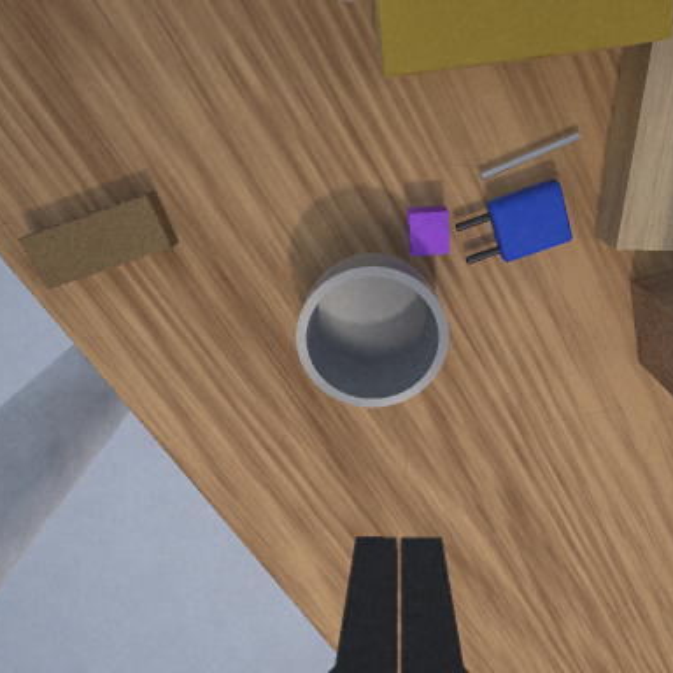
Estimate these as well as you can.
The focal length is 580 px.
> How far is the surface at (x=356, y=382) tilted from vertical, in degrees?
3
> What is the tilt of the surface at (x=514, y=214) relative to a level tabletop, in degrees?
1
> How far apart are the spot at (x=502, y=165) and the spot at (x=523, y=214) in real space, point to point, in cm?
2.7
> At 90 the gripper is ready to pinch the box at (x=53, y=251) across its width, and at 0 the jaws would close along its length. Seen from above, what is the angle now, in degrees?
17
